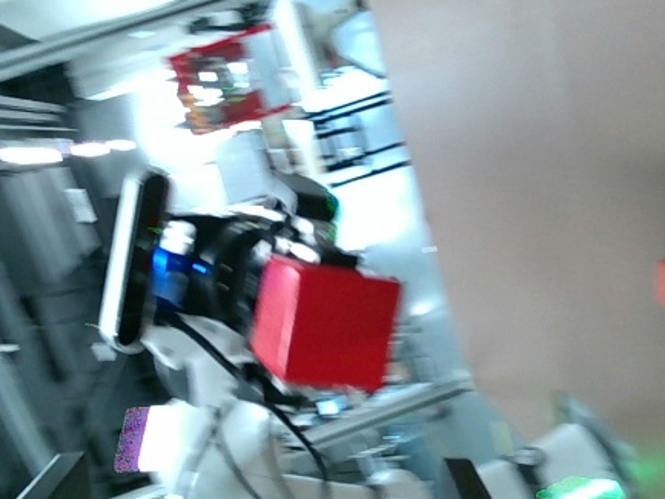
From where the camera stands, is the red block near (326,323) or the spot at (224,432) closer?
red block near (326,323)
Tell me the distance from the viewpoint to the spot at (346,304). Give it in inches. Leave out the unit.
8.0
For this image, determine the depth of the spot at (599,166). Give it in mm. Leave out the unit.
745
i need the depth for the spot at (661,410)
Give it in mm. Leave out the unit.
793
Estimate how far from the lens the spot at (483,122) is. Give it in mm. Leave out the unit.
1028
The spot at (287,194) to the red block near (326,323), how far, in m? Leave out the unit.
0.115
